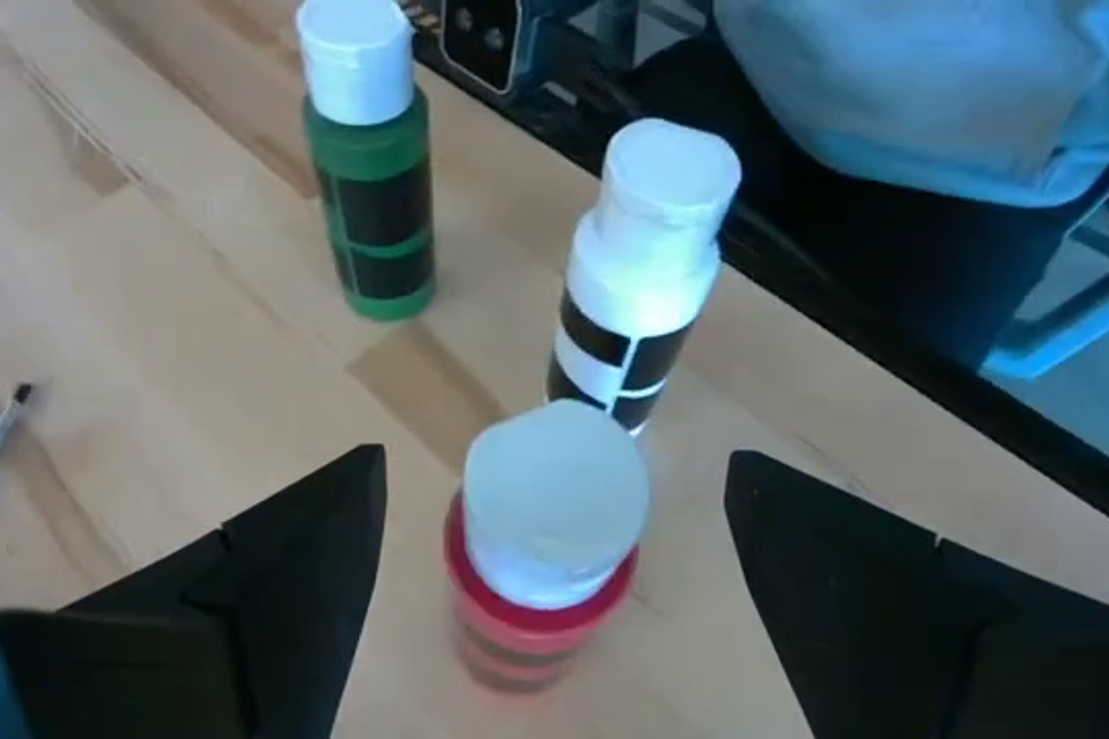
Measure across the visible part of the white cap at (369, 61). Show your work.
Actual size ~ 2.5 cm
Endpoints: (304, 63), (411, 60)
Size in pixels = sqrt((411 - 304)**2 + (63 - 60)**2) = 107 px
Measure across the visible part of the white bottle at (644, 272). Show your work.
Actual size ~ 3.2 cm
Endpoints: (574, 245), (708, 297)
Size in pixels = sqrt((708 - 574)**2 + (297 - 245)**2) = 144 px
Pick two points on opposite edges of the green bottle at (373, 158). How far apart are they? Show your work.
Actual size ~ 3.0 cm
Endpoints: (314, 163), (428, 154)
Size in pixels = sqrt((428 - 314)**2 + (163 - 154)**2) = 114 px
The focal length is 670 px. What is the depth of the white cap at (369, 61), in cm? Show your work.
Depth = focal length * actual size / size in pixels = 670 * 2.5 / 107 = 15.7 cm
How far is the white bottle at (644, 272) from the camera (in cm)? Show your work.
Depth = focal length * actual size / size in pixels = 670 * 3.2 / 144 = 14.9 cm
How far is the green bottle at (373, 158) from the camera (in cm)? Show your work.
Depth = focal length * actual size / size in pixels = 670 * 3.0 / 114 = 17.6 cm
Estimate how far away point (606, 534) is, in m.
0.09
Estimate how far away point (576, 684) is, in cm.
17.0
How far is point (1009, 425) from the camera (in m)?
0.22
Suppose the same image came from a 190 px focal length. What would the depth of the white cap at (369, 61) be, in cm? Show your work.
Depth = focal length * actual size / size in pixels = 190 * 2.5 / 107 = 4.4 cm
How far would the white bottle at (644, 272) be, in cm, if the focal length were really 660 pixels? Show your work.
Depth = focal length * actual size / size in pixels = 660 * 3.2 / 144 = 14.7 cm
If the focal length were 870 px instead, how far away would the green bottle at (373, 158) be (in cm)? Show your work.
Depth = focal length * actual size / size in pixels = 870 * 3.0 / 114 = 22.9 cm
